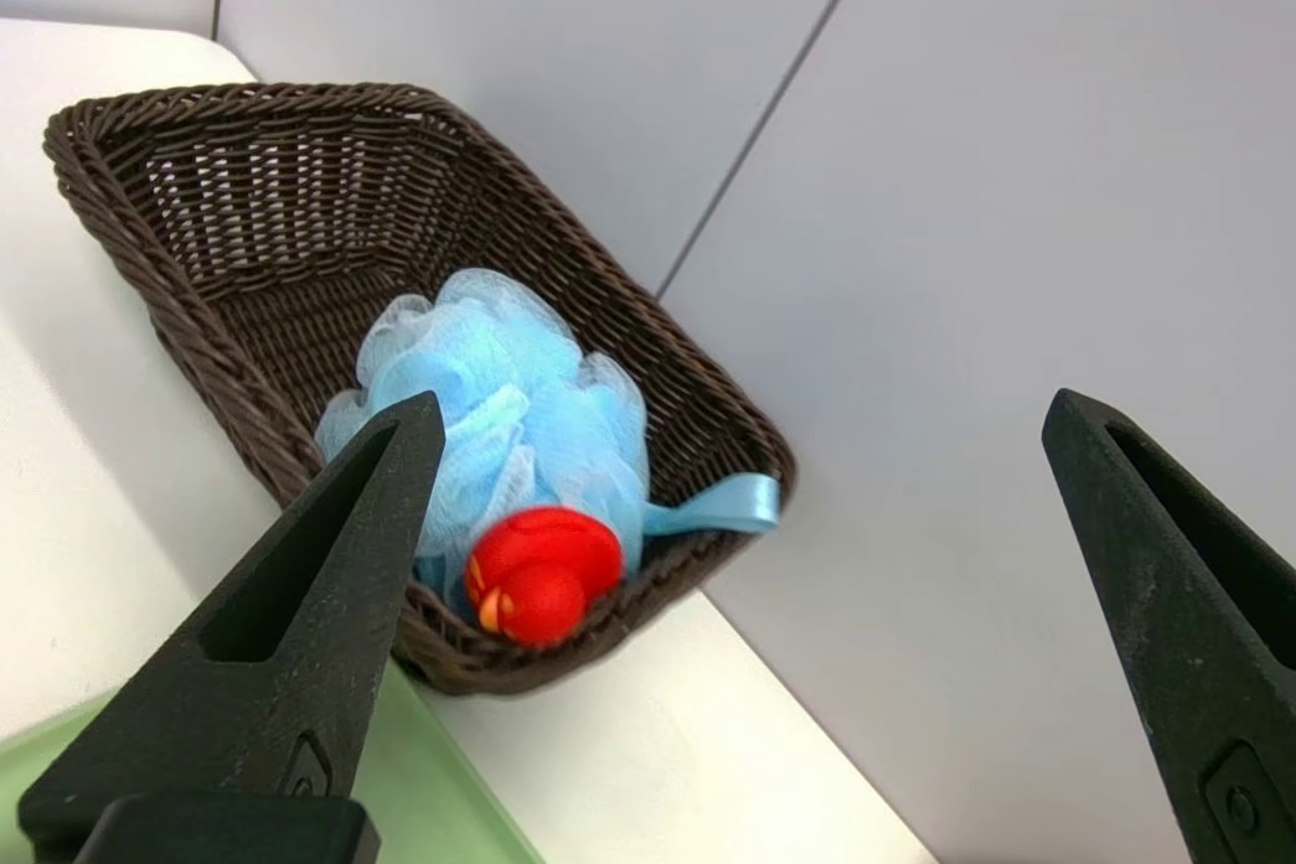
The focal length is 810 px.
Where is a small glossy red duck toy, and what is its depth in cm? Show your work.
Position in the image: (533, 578)
Endpoints: (484, 629), (592, 518)
Size in the image = sqrt((592 - 484)^2 + (629 - 518)^2) = 155 px
True size ≈ 4.9 cm
Distance = focal length * true size / size in the image = 810 * 4.9 / 155 = 25.6 cm
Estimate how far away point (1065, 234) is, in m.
0.271
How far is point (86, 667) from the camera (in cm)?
28.0
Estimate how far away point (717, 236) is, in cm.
36.2
